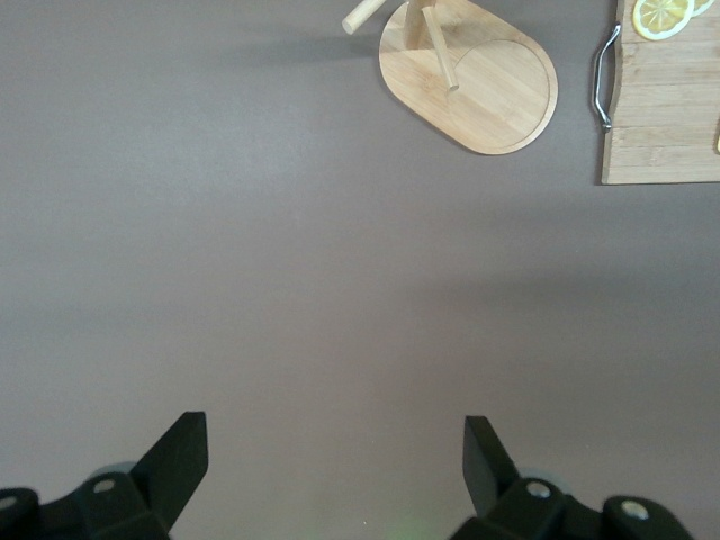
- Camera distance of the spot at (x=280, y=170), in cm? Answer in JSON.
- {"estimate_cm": 54.3}
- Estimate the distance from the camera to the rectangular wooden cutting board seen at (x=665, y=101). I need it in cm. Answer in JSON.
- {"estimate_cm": 49.7}
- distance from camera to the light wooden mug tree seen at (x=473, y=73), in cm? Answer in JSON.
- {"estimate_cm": 50.5}
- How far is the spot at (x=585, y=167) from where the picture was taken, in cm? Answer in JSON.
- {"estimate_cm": 53.0}
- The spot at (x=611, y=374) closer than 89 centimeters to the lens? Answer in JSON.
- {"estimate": true}
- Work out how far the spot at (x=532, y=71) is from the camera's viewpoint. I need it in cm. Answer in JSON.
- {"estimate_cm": 50.2}
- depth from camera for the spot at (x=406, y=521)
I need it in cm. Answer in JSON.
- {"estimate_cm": 65.0}
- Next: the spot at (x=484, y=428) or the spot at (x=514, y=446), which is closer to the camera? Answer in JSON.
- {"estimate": "spot at (x=484, y=428)"}
